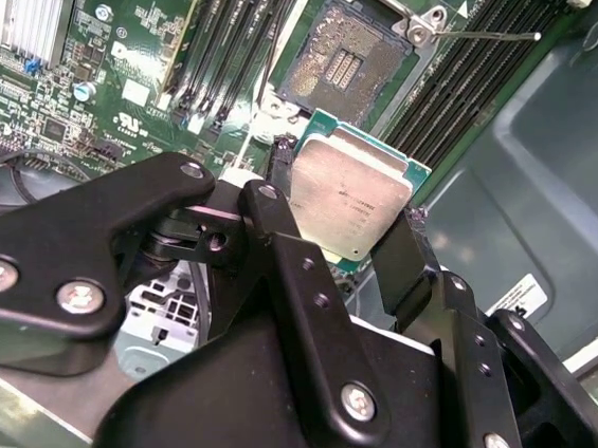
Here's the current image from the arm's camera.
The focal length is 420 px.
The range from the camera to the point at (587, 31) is 19.9 centimeters.
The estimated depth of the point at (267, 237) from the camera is 9.4 centimeters.
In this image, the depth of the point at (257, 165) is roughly 26.0 centimeters.
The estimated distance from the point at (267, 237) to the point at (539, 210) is 14.5 centimeters.
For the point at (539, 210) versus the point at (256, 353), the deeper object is the point at (539, 210).
